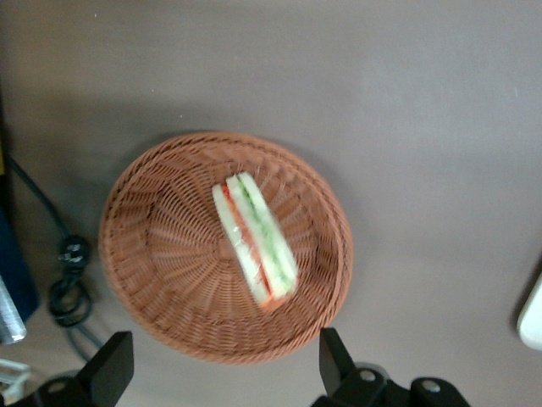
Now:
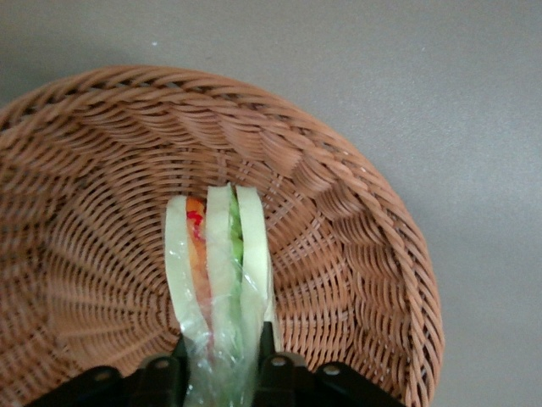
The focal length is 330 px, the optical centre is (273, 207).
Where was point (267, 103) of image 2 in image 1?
[241, 140]
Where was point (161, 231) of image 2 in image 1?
[206, 208]
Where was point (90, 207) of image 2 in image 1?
[168, 204]
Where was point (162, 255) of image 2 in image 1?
[209, 221]
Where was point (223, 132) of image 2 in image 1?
[225, 154]
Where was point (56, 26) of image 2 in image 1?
[132, 119]
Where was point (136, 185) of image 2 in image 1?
[188, 187]
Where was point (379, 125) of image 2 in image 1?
[303, 130]
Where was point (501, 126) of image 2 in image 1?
[364, 117]
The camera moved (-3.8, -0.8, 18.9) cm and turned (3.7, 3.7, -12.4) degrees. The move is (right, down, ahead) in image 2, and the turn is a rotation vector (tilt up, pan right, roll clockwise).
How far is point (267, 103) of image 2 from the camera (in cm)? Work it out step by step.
Match in image 1: (241, 140)
Lens distortion: small
Without the rotation = (241, 140) rotated by (-3.7, -3.7, 12.4) degrees = (233, 154)
Shift in y = 154 - 103 = 51 px
Pixels from centre = 154 - 207 = -53 px
Depth = (focal length × move down - pixels from centre × move ahead) / shift = (330 × (-0.8) - (-53) × 18.9) / 51 = (-264 - (-1001.7)) / 51 = 737.7 / 51 = 14.5 cm
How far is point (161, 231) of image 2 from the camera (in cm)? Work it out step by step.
Match in image 1: (206, 208)
Lens distortion: small
Without the rotation = (206, 208) rotated by (-3.7, -3.7, 12.4) degrees = (183, 212)
Shift in x = 183 - 161 = 22 px
Pixels from centre = 183 - 273 = -90 px
Depth = (focal length × move right - pixels from centre × move ahead) / shift = (330 × (-3.8) - (-90) × 18.9) / 22 = (-1254 - (-1701)) / 22 = 447 / 22 = 20.3 cm
